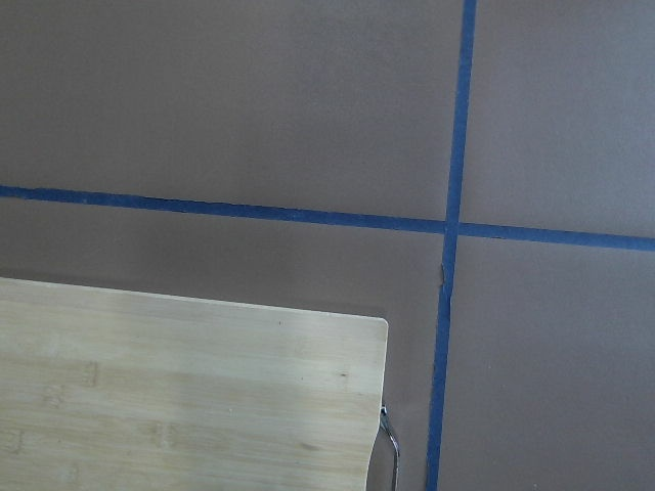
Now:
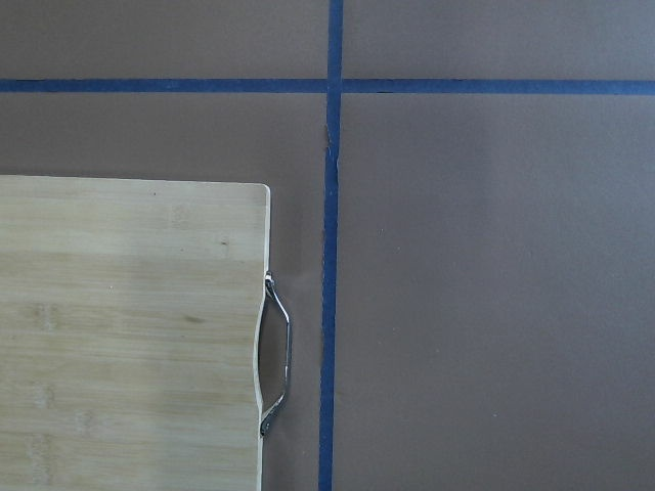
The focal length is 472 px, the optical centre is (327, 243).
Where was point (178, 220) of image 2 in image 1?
[300, 349]
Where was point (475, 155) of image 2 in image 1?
[580, 303]
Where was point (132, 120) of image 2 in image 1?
[257, 245]
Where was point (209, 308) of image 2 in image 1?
[324, 436]
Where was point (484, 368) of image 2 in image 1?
out of view
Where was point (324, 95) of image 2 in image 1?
[442, 236]
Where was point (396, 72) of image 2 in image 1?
[511, 219]
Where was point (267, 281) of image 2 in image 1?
[381, 413]
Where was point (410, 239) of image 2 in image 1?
[516, 378]
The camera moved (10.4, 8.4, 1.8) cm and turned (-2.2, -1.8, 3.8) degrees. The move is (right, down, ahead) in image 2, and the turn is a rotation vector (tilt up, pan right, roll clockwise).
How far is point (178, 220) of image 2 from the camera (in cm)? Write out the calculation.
Match in image 1: (300, 349)
Lens distortion: small
With the camera's turn undone = (300, 349) rotated by (2.2, 1.8, -3.8) degrees = (321, 331)
Parallax in x = 321 - 178 = 143 px
Pixels from centre = 321 - 327 = -6 px
Depth = (focal length * move right - pixels from centre * move ahead) / parallax = (472 * 10.4 - (-6) * 1.8) / 143 = (4908.8 - (-10.8)) / 143 = 4919.6 / 143 = 34.4 cm
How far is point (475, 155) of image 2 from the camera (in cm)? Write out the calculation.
Match in image 1: (580, 303)
Lens distortion: small
With the camera's turn undone = (580, 303) rotated by (2.2, 1.8, -3.8) degrees = (601, 268)
Parallax in x = 601 - 475 = 126 px
Pixels from centre = 601 - 327 = 274 px
Depth = (focal length * move right - pixels from centre * move ahead) / parallax = (472 * 10.4 - 274 * 1.8) / 126 = (4908.8 - 493.2) / 126 = 4415.6 / 126 = 35.0 cm
